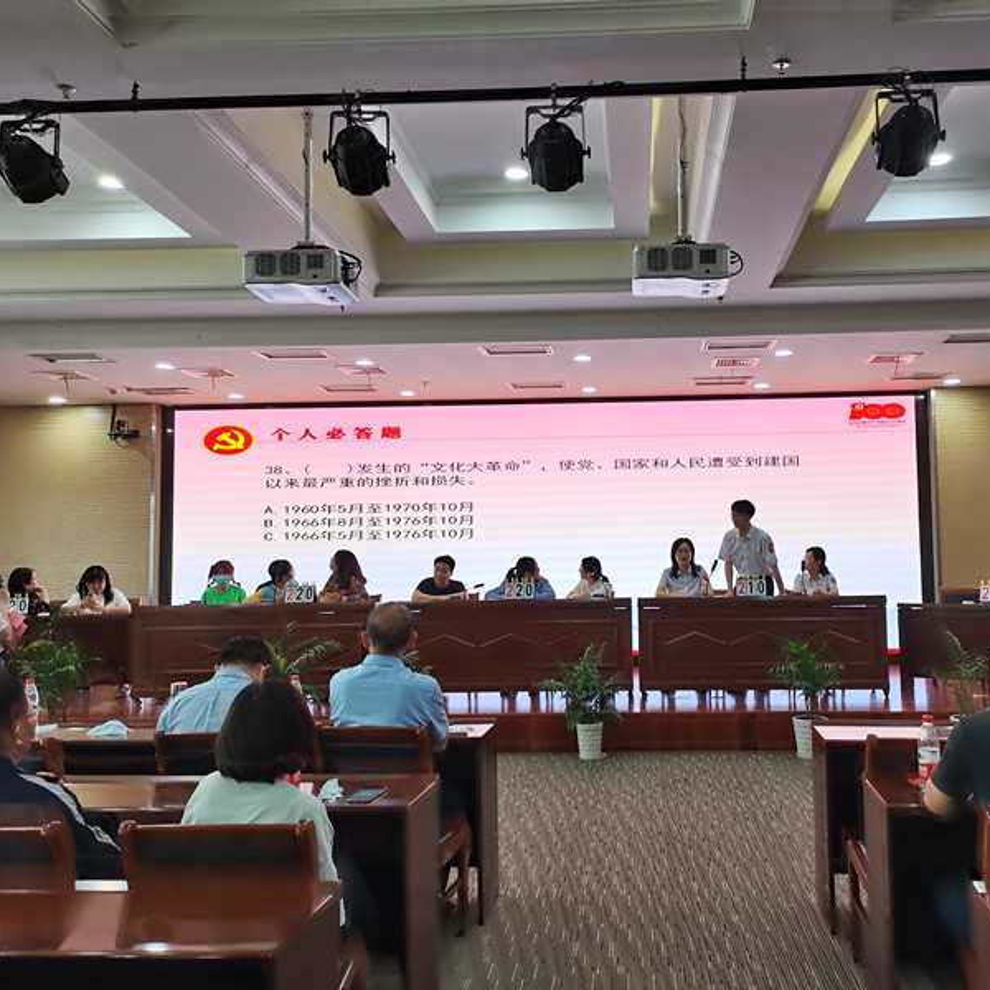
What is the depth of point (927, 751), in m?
3.030
